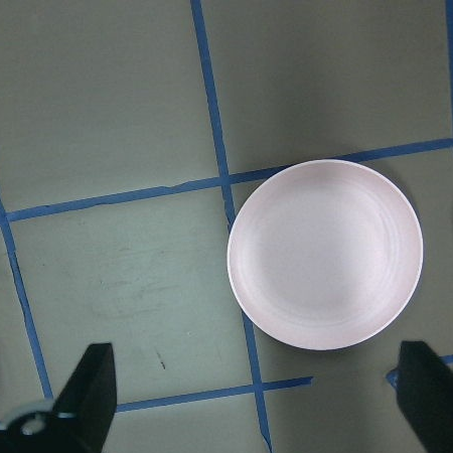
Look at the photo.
> Is the empty plate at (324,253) to the gripper's left or to its right? Answer in a sentence.
The empty plate lies to the gripper's right.
> Please report the distance between the lens and the empty plate. Report lengths in cm. Answer in a sentence.
The range from the camera to the empty plate is 49.8 cm.
